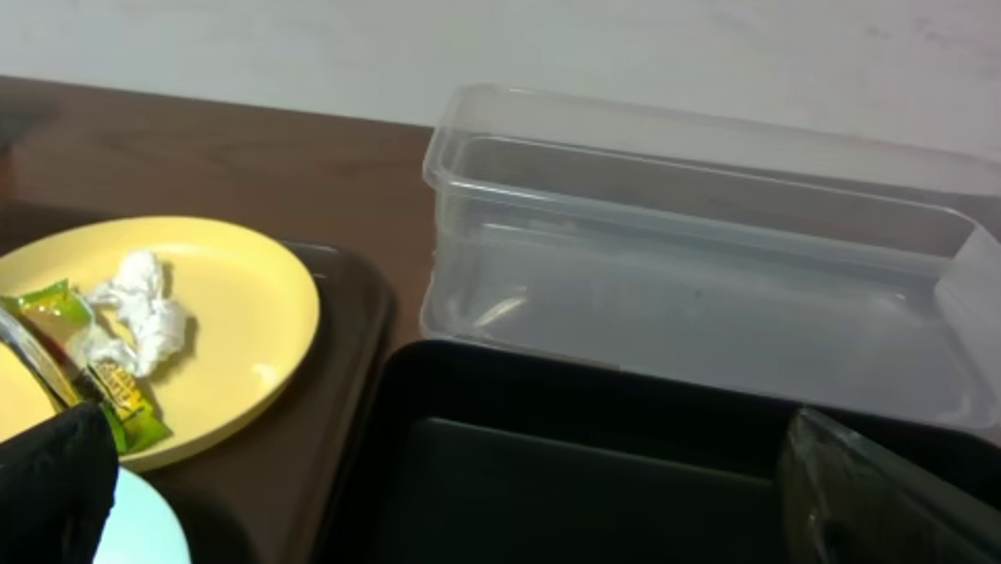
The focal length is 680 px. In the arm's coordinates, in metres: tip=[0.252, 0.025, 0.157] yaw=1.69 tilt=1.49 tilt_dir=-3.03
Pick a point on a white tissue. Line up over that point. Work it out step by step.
White tissue: pixel (150, 314)
Spot straight below the gripper: below the image
Error right in the image ~ -0.139 m
Error up in the image ~ 0.202 m
Image right, in the arm's axes = (cos(yaw), sin(yaw)) = (cos(1.69), sin(1.69)) = (-0.119, 0.993)
Image up, in the arm's axes = (-sin(yaw), cos(yaw)) = (-0.993, -0.119)
Move = error right * image right + error up * image up = -0.139 * (-0.119, 0.993) + 0.202 * (-0.993, -0.119) = (-0.184, -0.162) m
Target = tip + move = (0.252, 0.025) + (-0.184, -0.162) = (0.068, -0.137) m
Distance to move = sqrt((-0.184)**2 + (-0.162)**2) = 0.245 m
Lined up already (within 0.02 m)? 0.245 >= 0.02, so no
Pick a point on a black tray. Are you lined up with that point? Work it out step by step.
Black tray: pixel (556, 475)
Spot straight below the gripper: below the image
Error right in the image ~ 0.058 m
Error up in the image ~ 0.140 m
Image right, in the arm's axes = (cos(yaw), sin(yaw)) = (cos(1.69), sin(1.69)) = (-0.119, 0.993)
Image up, in the arm's axes = (-sin(yaw), cos(yaw)) = (-0.993, -0.119)
Move = error right * image right + error up * image up = 0.058 * (-0.119, 0.993) + 0.140 * (-0.993, -0.119) = (-0.146, 0.041) m
Target = tip + move = (0.252, 0.025) + (-0.146, 0.041) = (0.106, 0.066) m
Distance to move = sqrt((-0.146)**2 + 0.041**2) = 0.152 m
Lined up (within 0.02 m)? 0.152 >= 0.02, so no
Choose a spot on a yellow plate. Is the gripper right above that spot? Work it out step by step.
Yellow plate: pixel (243, 285)
Spot straight below the gripper: below the image
Error right in the image ~ -0.107 m
Error up in the image ~ 0.250 m
Image right, in the arm's axes = (cos(yaw), sin(yaw)) = (cos(1.69), sin(1.69)) = (-0.119, 0.993)
Image up, in the arm's axes = (-sin(yaw), cos(yaw)) = (-0.993, -0.119)
Move = error right * image right + error up * image up = -0.107 * (-0.119, 0.993) + 0.250 * (-0.993, -0.119) = (-0.236, -0.136) m
Target = tip + move = (0.252, 0.025) + (-0.236, -0.136) = (0.016, -0.111) m
Distance to move = sqrt((-0.236)**2 + (-0.136)**2) = 0.272 m
Lined up (within 0.02 m)? 0.272 >= 0.02, so no
